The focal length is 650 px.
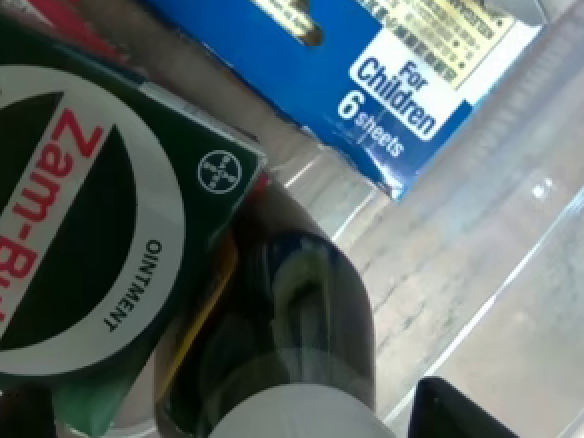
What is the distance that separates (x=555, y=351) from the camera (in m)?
0.220

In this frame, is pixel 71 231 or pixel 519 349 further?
pixel 519 349

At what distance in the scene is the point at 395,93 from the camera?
0.151 m

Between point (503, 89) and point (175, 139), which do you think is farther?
point (503, 89)

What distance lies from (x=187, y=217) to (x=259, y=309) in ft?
0.067

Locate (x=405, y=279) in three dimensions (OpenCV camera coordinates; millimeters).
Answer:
(33, 18, 202)

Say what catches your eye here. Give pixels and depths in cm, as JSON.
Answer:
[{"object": "dark bottle", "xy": [301, 303], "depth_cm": 10.4}, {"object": "green Zam-Buk box", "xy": [33, 225], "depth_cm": 10.7}]

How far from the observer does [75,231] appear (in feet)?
0.356

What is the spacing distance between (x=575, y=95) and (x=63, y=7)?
0.478 ft

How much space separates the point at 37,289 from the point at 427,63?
9.8cm

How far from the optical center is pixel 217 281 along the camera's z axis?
0.115 metres

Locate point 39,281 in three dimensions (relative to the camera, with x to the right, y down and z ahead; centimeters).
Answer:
(-4.4, 1.1, 11.0)

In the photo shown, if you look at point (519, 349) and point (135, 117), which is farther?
point (519, 349)

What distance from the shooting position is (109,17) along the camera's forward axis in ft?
0.514

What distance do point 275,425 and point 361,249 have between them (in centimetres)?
12.0

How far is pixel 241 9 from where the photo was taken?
0.138m

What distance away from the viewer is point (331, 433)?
79mm

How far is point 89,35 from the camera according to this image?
0.134 meters
